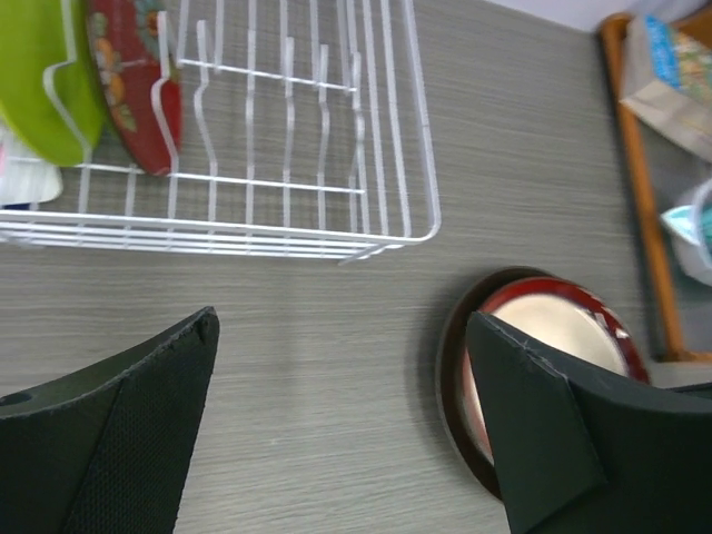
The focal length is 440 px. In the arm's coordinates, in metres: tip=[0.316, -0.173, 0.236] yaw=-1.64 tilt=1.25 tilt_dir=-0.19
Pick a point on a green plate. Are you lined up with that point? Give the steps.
Green plate: pixel (33, 47)
Spot straight below the gripper: (254, 383)
Error right in the picture ≈ -0.167 m
Error up in the picture ≈ 0.193 m
Picture right, in the arm's axes = (cos(yaw), sin(yaw)) = (cos(-1.64), sin(-1.64)) = (-0.069, -0.998)
Picture up, in the arm's axes = (-sin(yaw), cos(yaw)) = (0.998, -0.069)
Move = error right * picture right + error up * picture up = -0.167 * (-0.069, -0.998) + 0.193 * (0.998, -0.069) = (0.204, 0.153) m
Goal = tip + move = (0.316, -0.173) + (0.204, 0.153) = (0.520, -0.020) m
Distance to move = sqrt(0.204^2 + 0.153^2) = 0.255 m
Lined up (within 0.02 m)? 0.255 >= 0.02, so no
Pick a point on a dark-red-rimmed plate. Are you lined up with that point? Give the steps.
Dark-red-rimmed plate: pixel (122, 27)
Spot straight below the gripper: (254, 383)
Error right in the picture ≈ -0.119 m
Error up in the picture ≈ 0.219 m
Picture right, in the arm's axes = (cos(yaw), sin(yaw)) = (cos(-1.64), sin(-1.64)) = (-0.069, -0.998)
Picture up, in the arm's axes = (-sin(yaw), cos(yaw)) = (0.998, -0.069)
Move = error right * picture right + error up * picture up = -0.119 * (-0.069, -0.998) + 0.219 * (0.998, -0.069) = (0.227, 0.104) m
Goal = tip + move = (0.316, -0.173) + (0.227, 0.104) = (0.543, -0.069) m
Distance to move = sqrt(0.227^2 + 0.104^2) = 0.250 m
Lined up (within 0.02 m)? 0.250 >= 0.02, so no
